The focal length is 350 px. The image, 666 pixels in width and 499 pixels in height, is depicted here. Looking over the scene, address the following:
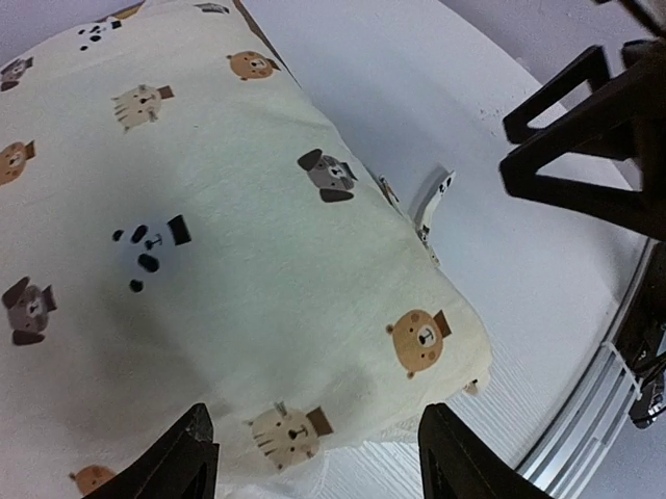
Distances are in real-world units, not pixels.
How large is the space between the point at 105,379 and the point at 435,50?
49.6 centimetres

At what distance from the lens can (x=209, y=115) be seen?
153mm

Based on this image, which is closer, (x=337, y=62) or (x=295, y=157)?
(x=295, y=157)

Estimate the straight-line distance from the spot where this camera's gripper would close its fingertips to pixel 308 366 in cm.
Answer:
3.2

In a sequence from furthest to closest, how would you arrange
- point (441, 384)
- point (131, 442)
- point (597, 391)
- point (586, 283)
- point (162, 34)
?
point (586, 283), point (597, 391), point (162, 34), point (441, 384), point (131, 442)

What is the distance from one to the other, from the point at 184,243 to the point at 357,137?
262 mm

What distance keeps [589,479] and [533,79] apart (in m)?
0.530

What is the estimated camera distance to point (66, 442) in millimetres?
97

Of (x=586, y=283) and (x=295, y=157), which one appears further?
(x=586, y=283)

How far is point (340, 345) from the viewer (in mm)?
127

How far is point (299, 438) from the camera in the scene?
0.119m

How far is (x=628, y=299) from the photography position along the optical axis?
0.320 metres

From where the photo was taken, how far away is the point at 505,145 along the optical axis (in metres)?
0.372

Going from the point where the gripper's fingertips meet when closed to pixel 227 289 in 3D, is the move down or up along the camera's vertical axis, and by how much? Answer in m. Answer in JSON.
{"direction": "up", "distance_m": 0.036}

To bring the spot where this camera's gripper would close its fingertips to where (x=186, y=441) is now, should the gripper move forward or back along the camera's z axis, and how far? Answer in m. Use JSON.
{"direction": "back", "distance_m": 0.019}

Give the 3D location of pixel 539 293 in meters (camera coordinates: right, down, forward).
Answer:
(0.223, 0.051, 0.315)

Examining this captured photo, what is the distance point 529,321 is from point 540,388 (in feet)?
0.228

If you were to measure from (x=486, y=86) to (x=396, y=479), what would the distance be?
461 mm

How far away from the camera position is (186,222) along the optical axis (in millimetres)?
133

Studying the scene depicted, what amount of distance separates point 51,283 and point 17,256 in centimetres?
2.5

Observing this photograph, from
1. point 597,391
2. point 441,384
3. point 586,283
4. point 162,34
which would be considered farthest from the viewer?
point 586,283

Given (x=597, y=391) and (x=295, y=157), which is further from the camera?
(x=597, y=391)

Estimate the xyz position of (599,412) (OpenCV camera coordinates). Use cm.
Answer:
(29.8, 18.1, 26.9)

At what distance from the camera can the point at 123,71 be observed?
0.163 meters

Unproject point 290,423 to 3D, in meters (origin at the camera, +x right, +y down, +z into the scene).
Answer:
(-0.012, 0.067, 0.119)

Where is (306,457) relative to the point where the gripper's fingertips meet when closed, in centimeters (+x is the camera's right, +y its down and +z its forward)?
(-0.6, 3.0, 2.6)

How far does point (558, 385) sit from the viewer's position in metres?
0.286
